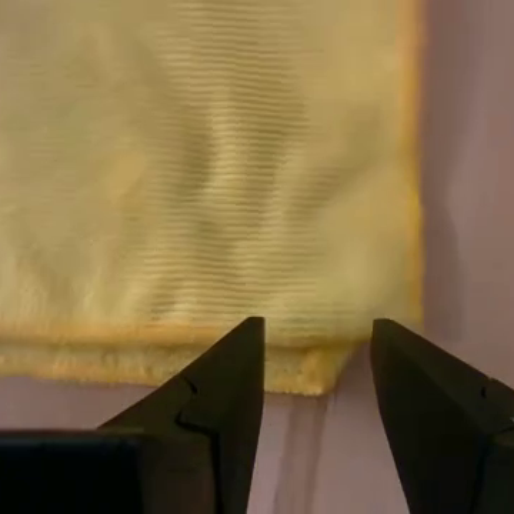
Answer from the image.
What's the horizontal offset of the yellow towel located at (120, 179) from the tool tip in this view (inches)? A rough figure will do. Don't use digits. left by two inches
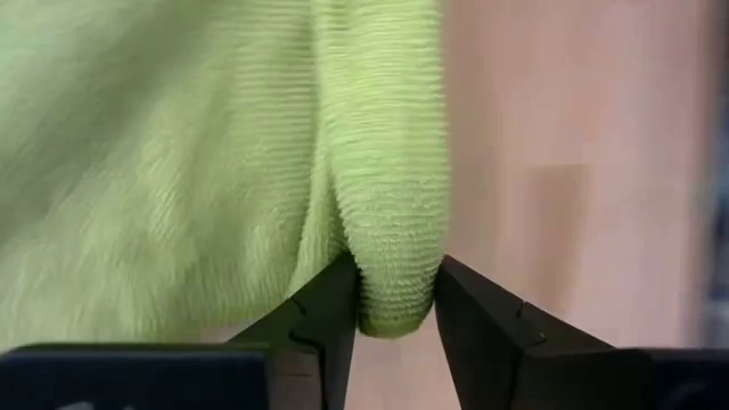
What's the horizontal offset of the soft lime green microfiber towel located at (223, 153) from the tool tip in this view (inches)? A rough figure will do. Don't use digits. left by two inches
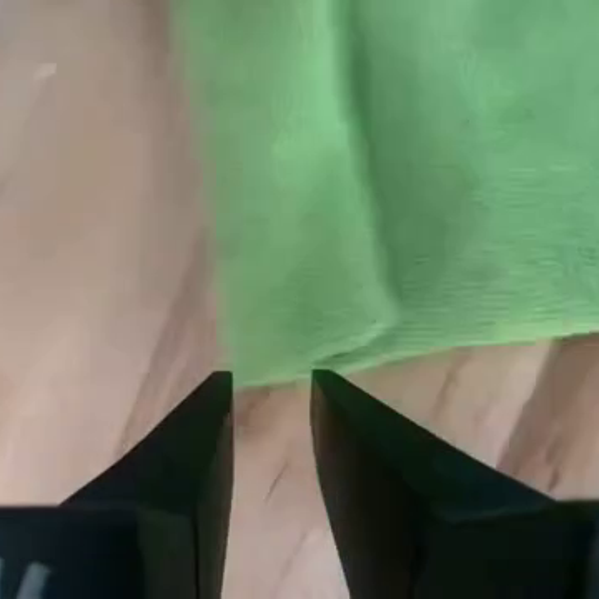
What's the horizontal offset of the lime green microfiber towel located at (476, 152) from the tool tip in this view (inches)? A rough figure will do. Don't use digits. right by two inches
